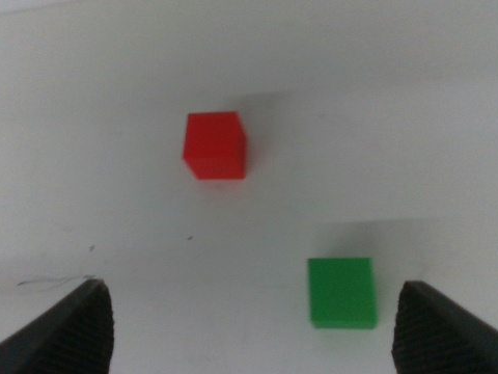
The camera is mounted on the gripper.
**Question:** With x increasing to the right across the image, is the x-coordinate of the red cube seen at (215, 145) less than that of the green cube seen at (341, 293)?
**Answer:** yes

**Question:** If the green cube seen at (341, 293) and the red cube seen at (215, 145) were swept leftward together in the camera's view, which of the red cube seen at (215, 145) or the green cube seen at (341, 293) would be at the back, liable to be bumped from behind?
**Answer:** the green cube

